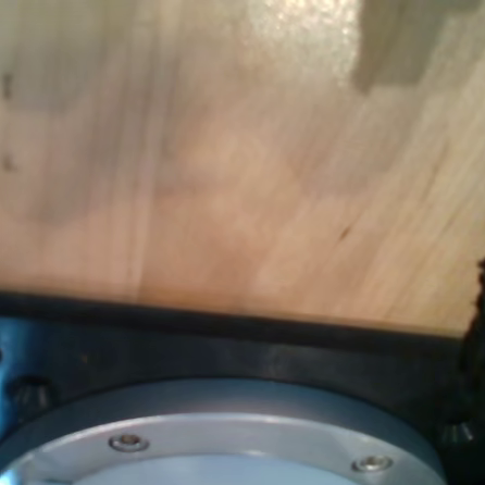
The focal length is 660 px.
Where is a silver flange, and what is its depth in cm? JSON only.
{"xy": [232, 447], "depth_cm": 14.1}
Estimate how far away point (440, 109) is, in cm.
10.1
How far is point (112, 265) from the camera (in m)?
0.13
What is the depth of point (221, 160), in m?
0.11
